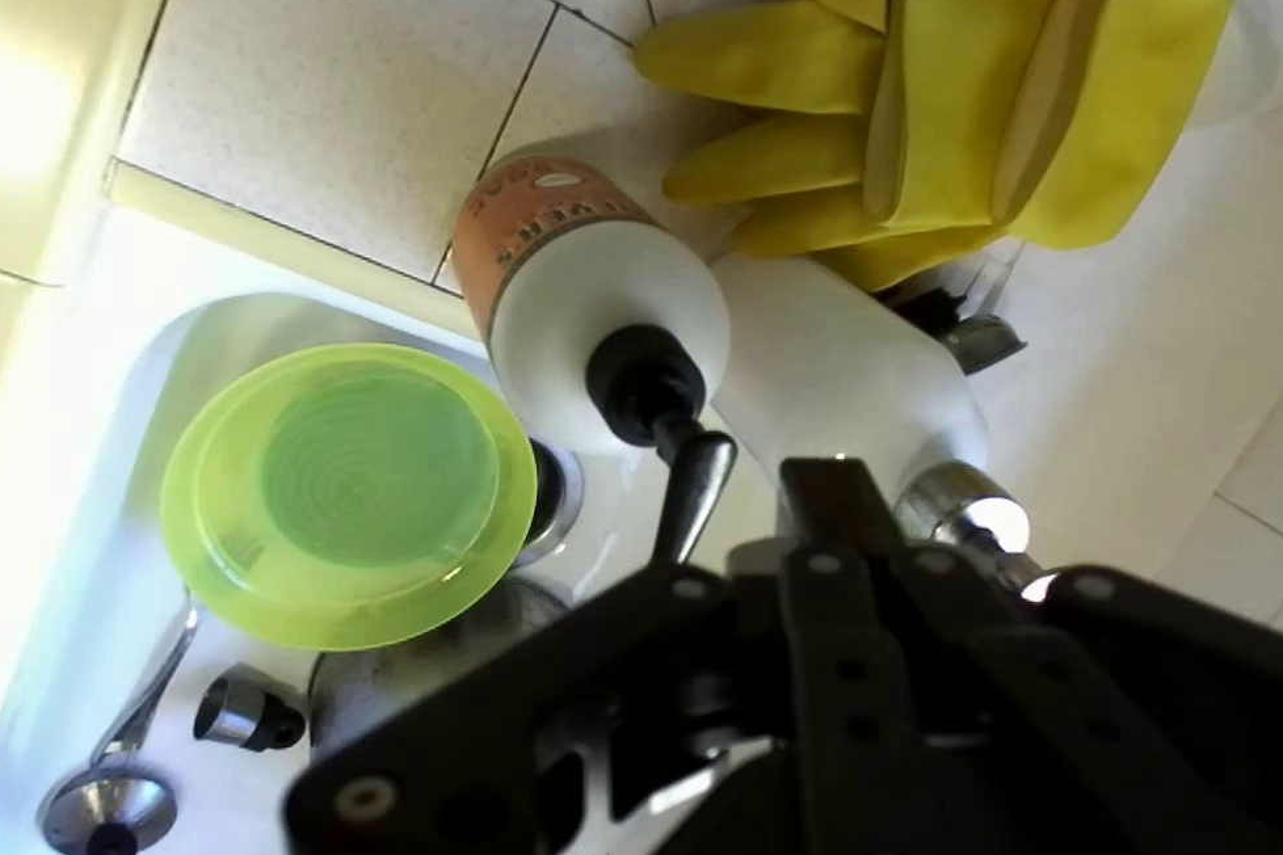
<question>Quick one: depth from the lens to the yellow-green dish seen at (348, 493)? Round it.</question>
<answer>20 inches</answer>
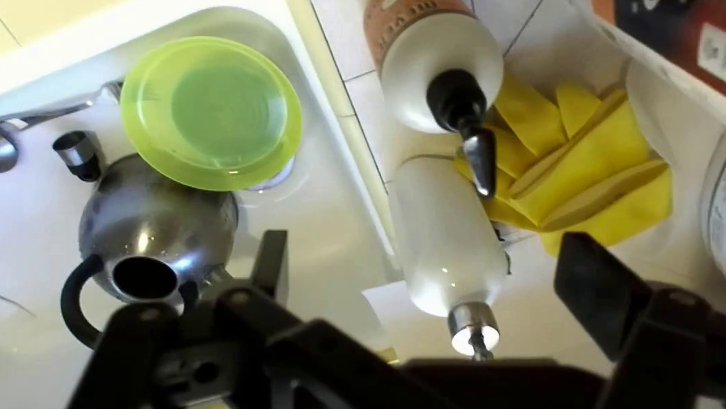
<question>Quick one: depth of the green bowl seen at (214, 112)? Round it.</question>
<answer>21 inches</answer>
